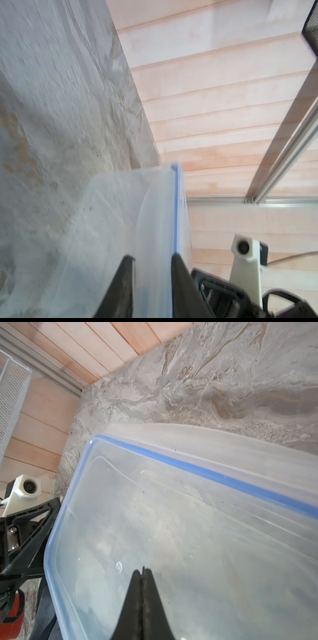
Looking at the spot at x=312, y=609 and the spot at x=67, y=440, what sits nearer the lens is the spot at x=312, y=609.
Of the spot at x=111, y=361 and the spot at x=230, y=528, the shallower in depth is the spot at x=230, y=528.
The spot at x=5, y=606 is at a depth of 21.9cm.
